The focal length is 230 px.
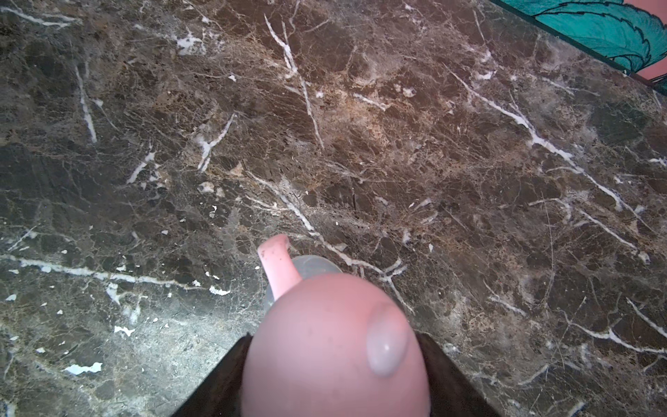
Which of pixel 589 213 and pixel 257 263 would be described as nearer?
pixel 257 263

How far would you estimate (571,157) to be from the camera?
0.30m

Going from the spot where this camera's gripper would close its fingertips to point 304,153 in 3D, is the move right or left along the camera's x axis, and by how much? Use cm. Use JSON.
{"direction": "left", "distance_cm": 2.9}

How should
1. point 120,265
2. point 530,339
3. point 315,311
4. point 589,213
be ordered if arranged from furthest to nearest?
point 589,213, point 530,339, point 120,265, point 315,311

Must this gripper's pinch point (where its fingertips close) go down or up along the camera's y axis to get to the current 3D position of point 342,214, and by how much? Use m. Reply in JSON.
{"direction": "up", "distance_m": 0.050}

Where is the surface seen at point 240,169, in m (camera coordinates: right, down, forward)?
(-0.097, -0.045, 0.255)

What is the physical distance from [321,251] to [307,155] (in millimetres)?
100

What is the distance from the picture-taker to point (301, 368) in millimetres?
62

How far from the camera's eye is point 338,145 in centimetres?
26.9

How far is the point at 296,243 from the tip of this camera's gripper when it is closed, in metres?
0.16

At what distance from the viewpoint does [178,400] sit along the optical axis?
0.22 metres

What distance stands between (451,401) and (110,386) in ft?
1.00

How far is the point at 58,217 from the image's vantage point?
9.16 inches

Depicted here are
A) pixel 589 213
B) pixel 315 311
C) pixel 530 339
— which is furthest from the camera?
pixel 589 213

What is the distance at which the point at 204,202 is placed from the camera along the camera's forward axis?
0.812 ft

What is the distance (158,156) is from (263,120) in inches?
4.59

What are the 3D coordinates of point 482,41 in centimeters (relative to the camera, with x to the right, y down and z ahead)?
(19.8, -21.0, 30.4)

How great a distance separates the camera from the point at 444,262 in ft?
0.86

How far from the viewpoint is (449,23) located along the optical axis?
0.30m

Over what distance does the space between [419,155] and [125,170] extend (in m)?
0.32

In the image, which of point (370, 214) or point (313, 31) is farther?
point (313, 31)

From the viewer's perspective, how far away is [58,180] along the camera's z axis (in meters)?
0.24

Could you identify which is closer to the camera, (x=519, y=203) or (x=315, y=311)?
(x=315, y=311)

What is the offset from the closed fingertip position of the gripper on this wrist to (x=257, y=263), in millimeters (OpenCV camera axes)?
(-77, -3, 150)

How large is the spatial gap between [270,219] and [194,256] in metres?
0.08

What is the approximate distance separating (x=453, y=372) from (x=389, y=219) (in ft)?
0.65

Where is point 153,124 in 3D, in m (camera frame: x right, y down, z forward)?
(-0.191, -0.090, 0.252)
